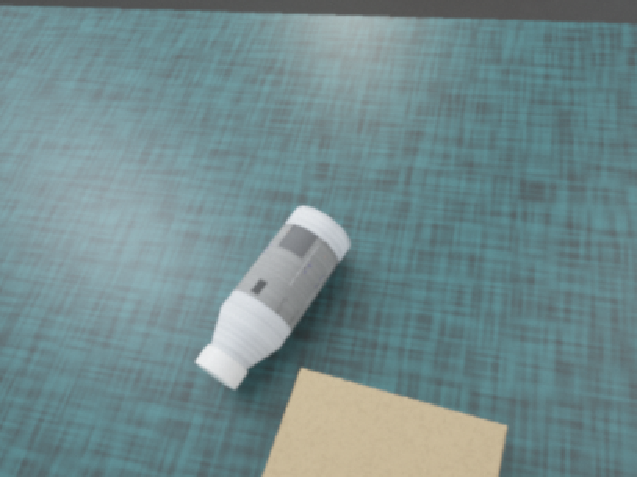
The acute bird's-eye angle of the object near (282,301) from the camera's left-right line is 56 degrees.
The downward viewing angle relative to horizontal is 57 degrees.
